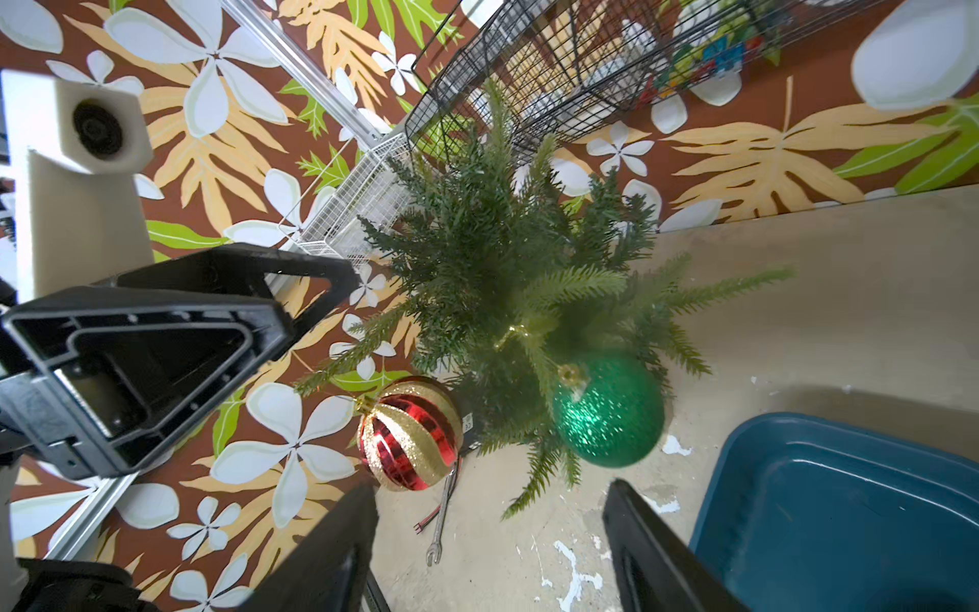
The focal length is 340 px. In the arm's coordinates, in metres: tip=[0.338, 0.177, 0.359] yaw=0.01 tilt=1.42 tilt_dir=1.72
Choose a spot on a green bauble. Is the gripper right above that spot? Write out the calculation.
Green bauble: at (610, 396)
Spot straight below the gripper: below the image
Gap right in the image: about 0.020 m
Gap up in the image: about 0.063 m
Image right, in the arm's axes = (cos(yaw), sin(yaw)) = (cos(0.01), sin(0.01)) = (1.000, 0.010)
Image up, in the arm's axes = (-sin(yaw), cos(yaw)) = (-0.010, 1.000)
Move = gap right * image right + gap up * image up = 0.020 * (1.000, 0.010) + 0.063 * (-0.010, 1.000) = (0.019, 0.063) m
Goal = tip + move = (0.338, 0.177) + (0.019, 0.063) = (0.357, 0.240) m
Length of the move = sqrt(0.019^2 + 0.063^2) = 0.066 m
Lined up (within 0.02 m)? 0.066 >= 0.02, so no
